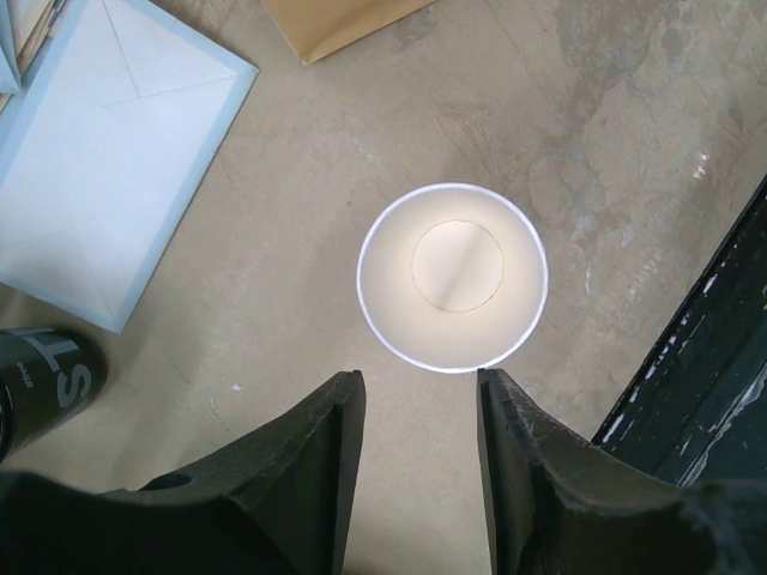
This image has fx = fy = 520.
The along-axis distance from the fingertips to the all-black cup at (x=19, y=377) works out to 7.3 cm.
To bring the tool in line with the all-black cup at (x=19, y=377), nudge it left.
